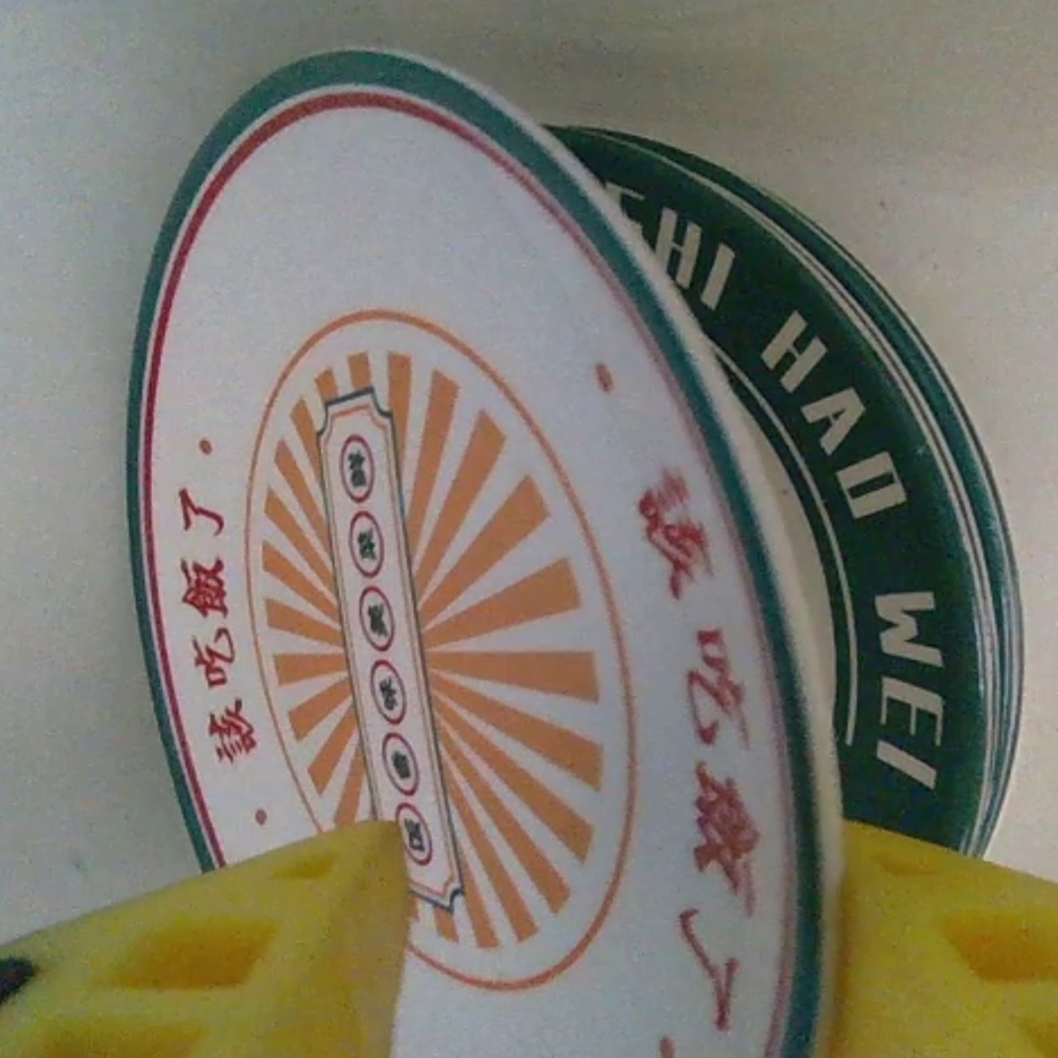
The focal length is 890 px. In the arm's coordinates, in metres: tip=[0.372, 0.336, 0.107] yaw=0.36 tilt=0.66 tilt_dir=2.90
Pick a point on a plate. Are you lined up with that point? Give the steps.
Plate: pixel (475, 559)
Spot straight below the gripper: (647, 837)
Error right in the image ≈ -0.031 m
Error up in the image ≈ 0.030 m
Image right, in the arm's axes = (cos(yaw), sin(yaw)) = (cos(0.36), sin(0.36)) = (0.936, 0.352)
Image up, in the arm's axes = (-sin(yaw), cos(yaw)) = (-0.352, 0.936)
Move = error right × image right + error up × image up = -0.031 × (0.936, 0.352) + 0.030 × (-0.352, 0.936) = (-0.040, 0.017) m
New position = tip + move = (0.372, 0.336) + (-0.040, 0.017) = (0.332, 0.353) m
Length of the move = √((-0.040)² + 0.017²) = 0.043 m
Lined up (within 0.02 m)? 0.043 ≥ 0.02, so no
